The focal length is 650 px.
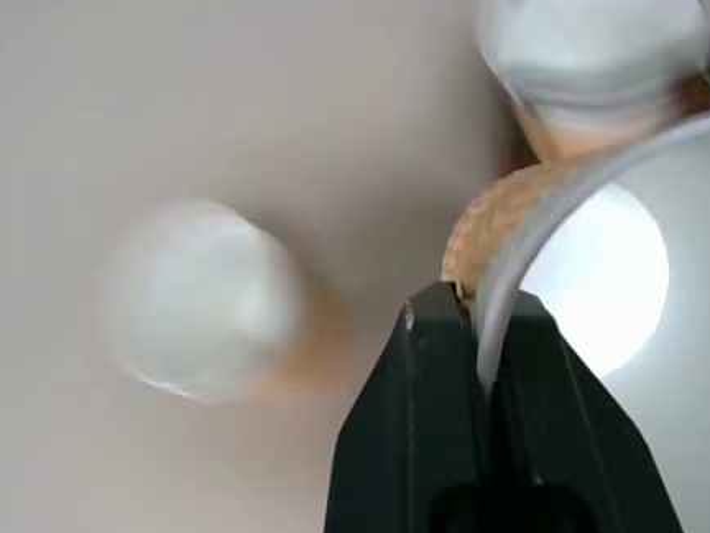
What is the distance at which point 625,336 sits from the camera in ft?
0.482

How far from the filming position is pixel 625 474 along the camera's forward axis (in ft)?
0.197

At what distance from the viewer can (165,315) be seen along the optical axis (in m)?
0.262

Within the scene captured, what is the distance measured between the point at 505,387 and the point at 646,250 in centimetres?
9.0

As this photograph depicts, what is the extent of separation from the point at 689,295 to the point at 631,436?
0.086 meters

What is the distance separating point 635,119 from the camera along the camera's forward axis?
210 mm

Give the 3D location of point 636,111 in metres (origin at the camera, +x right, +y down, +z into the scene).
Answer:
(0.094, -0.052, 0.208)

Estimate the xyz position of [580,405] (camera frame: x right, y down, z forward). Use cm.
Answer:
(2.3, 1.4, 6.4)

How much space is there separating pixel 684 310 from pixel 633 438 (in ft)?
0.285

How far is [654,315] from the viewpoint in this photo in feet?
0.471

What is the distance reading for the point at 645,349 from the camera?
14.5cm

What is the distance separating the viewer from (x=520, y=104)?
0.230 metres

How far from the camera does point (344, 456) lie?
6.4cm

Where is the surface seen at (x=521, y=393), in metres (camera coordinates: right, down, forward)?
(0.017, 0.013, 0.065)

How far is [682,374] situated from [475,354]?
8.6 cm

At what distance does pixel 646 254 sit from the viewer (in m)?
0.140
